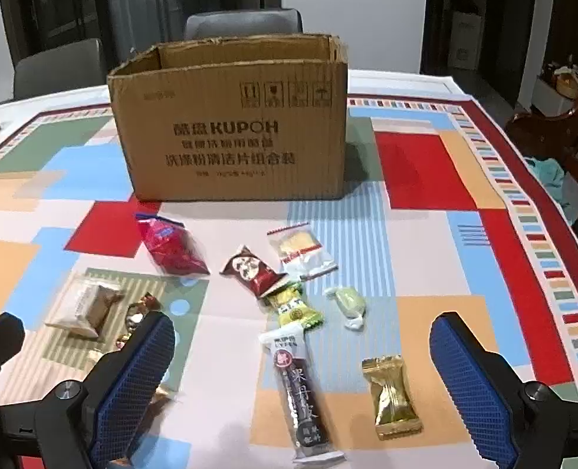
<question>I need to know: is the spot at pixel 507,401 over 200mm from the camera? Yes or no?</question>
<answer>no</answer>
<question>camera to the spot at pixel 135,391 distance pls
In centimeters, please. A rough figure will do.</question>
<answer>8cm</answer>
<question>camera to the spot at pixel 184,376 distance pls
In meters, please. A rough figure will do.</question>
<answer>0.25m</answer>
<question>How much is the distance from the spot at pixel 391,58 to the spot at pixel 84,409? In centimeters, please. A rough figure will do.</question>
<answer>159cm</answer>
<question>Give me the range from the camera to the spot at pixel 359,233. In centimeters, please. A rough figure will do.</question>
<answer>35cm</answer>
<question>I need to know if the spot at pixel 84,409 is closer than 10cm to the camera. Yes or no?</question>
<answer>yes</answer>
